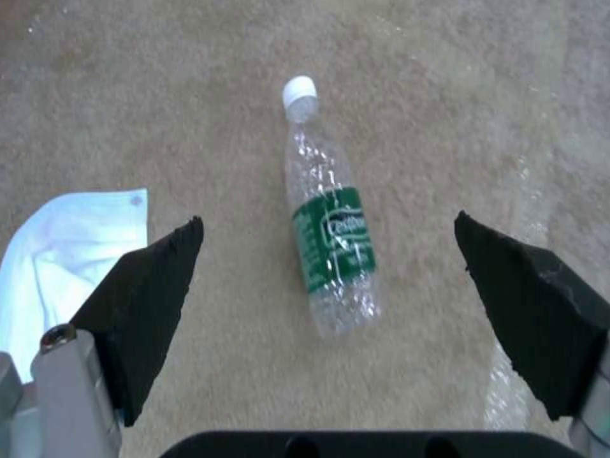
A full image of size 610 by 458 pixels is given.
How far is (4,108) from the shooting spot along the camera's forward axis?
280mm

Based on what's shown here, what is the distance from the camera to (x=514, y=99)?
365mm

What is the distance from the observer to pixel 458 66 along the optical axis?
0.364 meters

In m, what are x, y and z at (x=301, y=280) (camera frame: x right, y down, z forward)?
(-0.003, 0.035, 0.282)

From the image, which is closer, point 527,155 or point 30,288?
point 30,288

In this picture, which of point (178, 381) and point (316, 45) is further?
point (316, 45)

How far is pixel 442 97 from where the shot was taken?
350mm

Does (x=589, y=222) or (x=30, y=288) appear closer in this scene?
(x=30, y=288)

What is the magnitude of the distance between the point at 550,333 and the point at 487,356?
248mm

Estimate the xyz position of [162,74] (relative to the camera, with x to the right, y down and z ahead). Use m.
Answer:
(-0.141, -0.115, 0.308)

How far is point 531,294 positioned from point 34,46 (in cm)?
40.9

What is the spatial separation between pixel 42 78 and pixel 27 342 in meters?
0.190

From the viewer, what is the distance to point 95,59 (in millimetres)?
302

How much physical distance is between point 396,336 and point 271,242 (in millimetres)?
130

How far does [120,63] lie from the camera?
305mm

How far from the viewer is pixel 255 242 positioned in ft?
0.930

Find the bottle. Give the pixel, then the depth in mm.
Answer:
(331,242), 243 mm

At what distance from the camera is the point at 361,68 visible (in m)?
0.342
